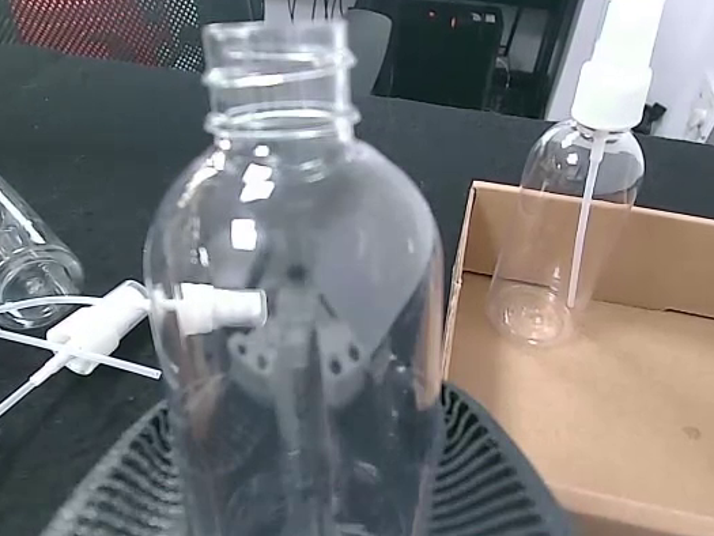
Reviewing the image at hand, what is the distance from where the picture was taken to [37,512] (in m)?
0.214

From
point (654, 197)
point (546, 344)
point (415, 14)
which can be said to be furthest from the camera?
point (415, 14)

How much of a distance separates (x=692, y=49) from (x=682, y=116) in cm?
12.9

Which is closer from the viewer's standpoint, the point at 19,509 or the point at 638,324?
the point at 19,509

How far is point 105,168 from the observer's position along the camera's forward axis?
1.296 feet

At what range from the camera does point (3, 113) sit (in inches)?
17.23

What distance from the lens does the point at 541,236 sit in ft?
0.937

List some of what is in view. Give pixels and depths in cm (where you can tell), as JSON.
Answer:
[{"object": "cardboard box", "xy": [639, 382], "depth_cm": 29.1}, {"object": "clear open-necked bottle", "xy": [301, 301]}]

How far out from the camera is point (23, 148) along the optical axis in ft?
1.331

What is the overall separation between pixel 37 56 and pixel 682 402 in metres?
0.521

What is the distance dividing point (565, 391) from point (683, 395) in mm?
58

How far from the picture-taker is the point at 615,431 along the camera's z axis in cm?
26.9

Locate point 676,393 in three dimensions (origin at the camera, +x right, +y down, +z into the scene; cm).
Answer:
(14.8, 5.8, 29.0)

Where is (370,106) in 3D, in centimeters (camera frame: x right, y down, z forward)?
(1.1, -12.7, 48.9)

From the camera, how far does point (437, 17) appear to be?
1501mm

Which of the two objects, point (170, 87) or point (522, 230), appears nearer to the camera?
point (522, 230)

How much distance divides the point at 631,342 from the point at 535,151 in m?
0.112

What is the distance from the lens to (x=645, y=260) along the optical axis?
1.033 feet
